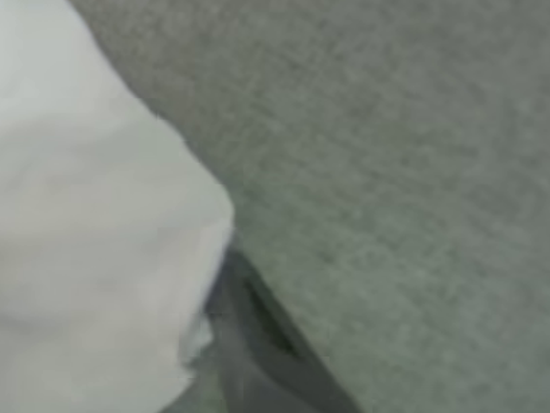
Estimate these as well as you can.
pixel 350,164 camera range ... 104 millimetres
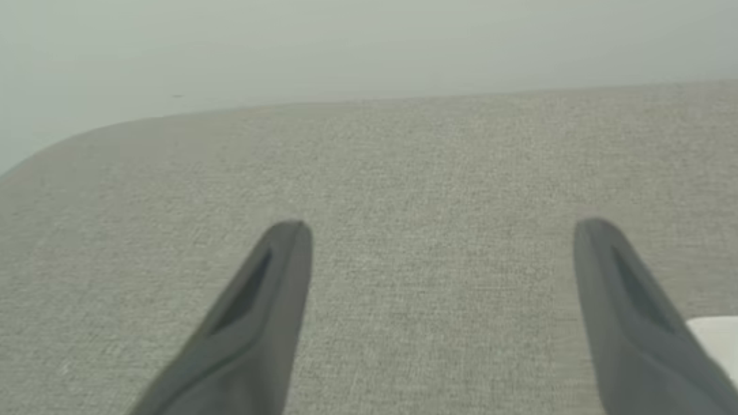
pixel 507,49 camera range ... 614 millimetres
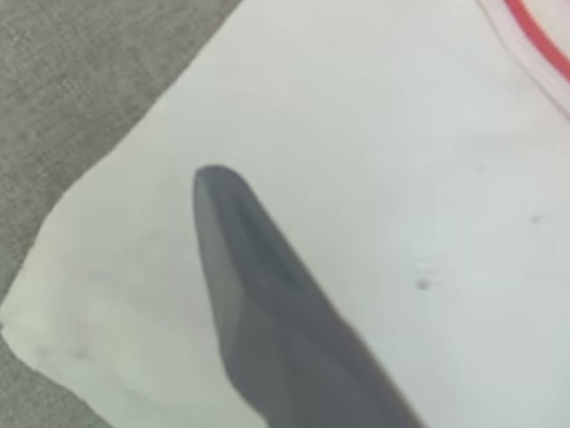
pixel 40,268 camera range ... 150 millimetres
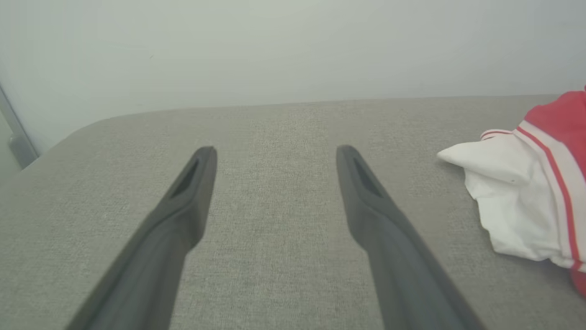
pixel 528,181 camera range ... 227 millimetres
